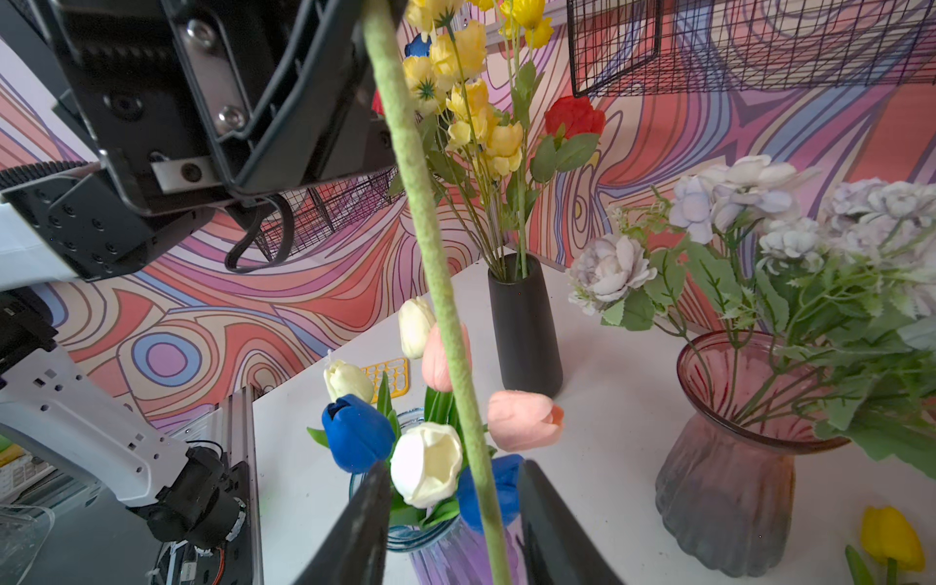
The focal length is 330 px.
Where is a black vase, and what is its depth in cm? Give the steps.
Pixel: (524, 330)
Edges: (495, 333), (553, 323)
Span in the image = sqrt((553 - 495)^2 + (333 - 323)^2) = 59 px
Real span: about 8.3 cm
Distance = focal length * real span / span in the image = 330 * 8.3 / 59 = 46.4 cm
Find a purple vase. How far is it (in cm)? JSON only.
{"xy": [726, 480], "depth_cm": 27.3}
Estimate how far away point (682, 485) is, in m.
0.309
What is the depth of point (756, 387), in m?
0.251
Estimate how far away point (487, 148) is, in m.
0.388
